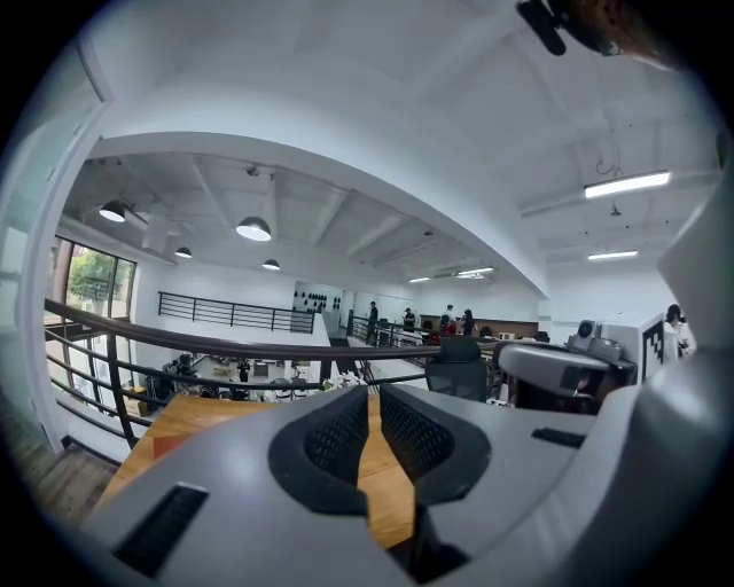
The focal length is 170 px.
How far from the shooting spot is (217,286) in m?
4.767

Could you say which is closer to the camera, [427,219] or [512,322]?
[427,219]

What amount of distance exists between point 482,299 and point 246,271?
27.474ft

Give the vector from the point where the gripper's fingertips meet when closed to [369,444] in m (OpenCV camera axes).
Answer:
(-0.014, 0.469, 0.390)

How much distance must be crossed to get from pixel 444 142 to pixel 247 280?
21.693 ft

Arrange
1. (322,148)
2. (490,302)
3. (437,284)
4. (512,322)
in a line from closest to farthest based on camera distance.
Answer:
1. (322,148)
2. (512,322)
3. (490,302)
4. (437,284)

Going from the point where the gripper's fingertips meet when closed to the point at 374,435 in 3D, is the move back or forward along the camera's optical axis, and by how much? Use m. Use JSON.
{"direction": "forward", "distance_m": 0.444}

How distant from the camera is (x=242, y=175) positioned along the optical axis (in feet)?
8.386

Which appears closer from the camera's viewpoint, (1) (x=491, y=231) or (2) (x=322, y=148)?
(2) (x=322, y=148)

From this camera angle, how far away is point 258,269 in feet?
18.167

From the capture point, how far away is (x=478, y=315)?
5.441m

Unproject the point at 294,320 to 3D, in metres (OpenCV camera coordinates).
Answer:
(-2.883, 0.893, 6.082)

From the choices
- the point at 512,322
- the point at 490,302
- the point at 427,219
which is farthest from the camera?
the point at 490,302

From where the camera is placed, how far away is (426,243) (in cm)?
484.8

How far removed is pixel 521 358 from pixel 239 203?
5.382 metres

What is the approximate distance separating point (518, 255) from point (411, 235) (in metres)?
2.828

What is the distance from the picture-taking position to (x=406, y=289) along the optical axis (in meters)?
7.801

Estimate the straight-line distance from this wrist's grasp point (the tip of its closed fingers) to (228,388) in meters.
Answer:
1.069

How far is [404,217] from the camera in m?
3.824

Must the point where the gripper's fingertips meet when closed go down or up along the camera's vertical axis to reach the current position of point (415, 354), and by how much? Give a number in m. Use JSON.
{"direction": "down", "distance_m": 0.378}

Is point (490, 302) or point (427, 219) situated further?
point (490, 302)

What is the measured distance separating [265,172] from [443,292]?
21.881 ft

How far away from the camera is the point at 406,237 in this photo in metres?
4.740

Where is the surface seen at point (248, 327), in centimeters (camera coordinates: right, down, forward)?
(-444.0, 111.1, 540.9)

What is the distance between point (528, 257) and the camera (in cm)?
249.0

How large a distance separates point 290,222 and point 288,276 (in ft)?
7.332

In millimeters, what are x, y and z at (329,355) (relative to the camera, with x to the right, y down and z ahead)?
(-243, 347, 959)
